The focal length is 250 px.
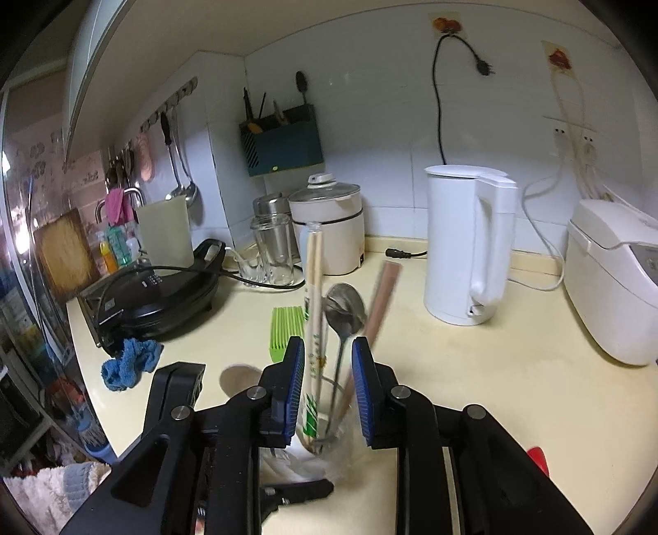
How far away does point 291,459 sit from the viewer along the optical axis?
0.16 metres

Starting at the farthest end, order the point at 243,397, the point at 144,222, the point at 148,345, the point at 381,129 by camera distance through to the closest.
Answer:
the point at 381,129 > the point at 144,222 > the point at 148,345 > the point at 243,397

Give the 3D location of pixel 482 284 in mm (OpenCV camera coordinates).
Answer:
(213, 6, 297)

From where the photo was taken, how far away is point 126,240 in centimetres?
102.4

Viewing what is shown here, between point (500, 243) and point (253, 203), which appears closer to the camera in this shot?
point (500, 243)

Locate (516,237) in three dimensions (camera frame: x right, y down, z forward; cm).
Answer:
(45.0, -10.1, 46.4)

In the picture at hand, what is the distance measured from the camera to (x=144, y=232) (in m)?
0.43

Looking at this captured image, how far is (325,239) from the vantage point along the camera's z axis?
52.9 centimetres

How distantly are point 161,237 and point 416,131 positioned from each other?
60.5 centimetres

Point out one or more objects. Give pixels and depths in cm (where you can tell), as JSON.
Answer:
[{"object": "spoon", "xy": [344, 305]}, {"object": "rice cooker", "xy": [617, 280]}, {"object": "white kettle", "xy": [465, 247], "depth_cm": 31.2}, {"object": "black griddle", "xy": [165, 296], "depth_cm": 40.9}, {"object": "chopsticks", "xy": [315, 296], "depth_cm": 17.0}, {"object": "blurred brown stick", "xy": [383, 305], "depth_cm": 13.8}]

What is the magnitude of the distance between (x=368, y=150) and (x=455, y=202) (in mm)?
338

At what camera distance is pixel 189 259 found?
1.710 feet

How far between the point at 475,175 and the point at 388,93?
356 millimetres

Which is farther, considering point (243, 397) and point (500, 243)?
point (500, 243)

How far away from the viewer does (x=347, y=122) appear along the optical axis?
53.5 centimetres

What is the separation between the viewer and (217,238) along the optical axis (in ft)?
2.28

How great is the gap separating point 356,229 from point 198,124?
517mm

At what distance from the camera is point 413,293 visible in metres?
0.47
